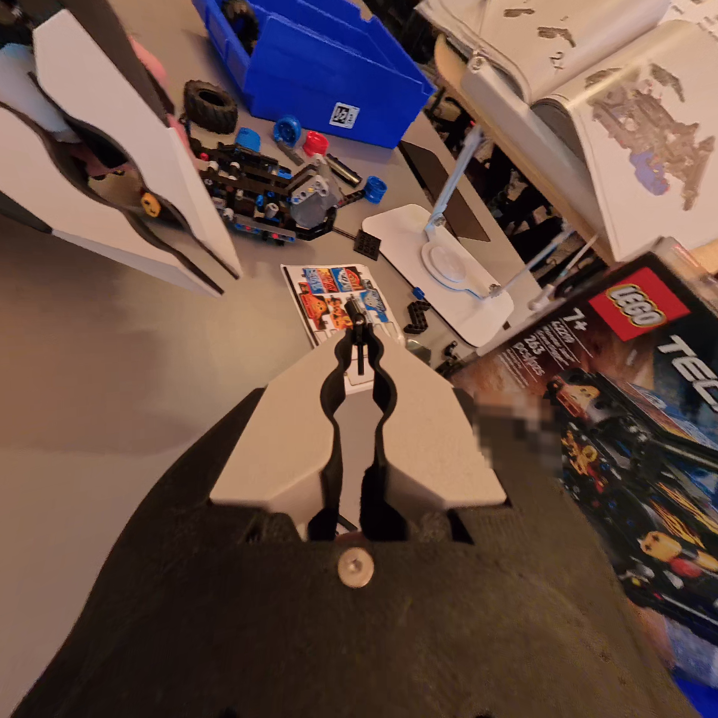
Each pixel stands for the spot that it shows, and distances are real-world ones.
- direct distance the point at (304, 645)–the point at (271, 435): 0.04 meters.
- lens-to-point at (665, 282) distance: 0.15 meters.
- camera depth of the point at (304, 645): 0.04 meters.
